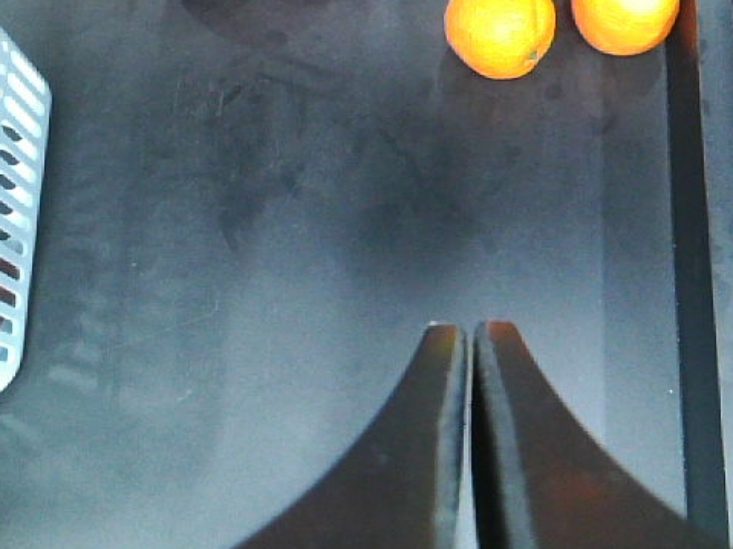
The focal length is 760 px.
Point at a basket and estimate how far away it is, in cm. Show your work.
Location: (14, 92)
Edges: (15, 46), (15, 375)
Size in pixels = 375 - 46 = 329 px
True size: about 20.1 cm
Distance from the camera = focal length * true size / size in pixels = 760 * 20.1 / 329 = 46.4 cm
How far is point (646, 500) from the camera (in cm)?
7.2
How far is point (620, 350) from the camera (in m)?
0.475
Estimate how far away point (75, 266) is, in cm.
49.4
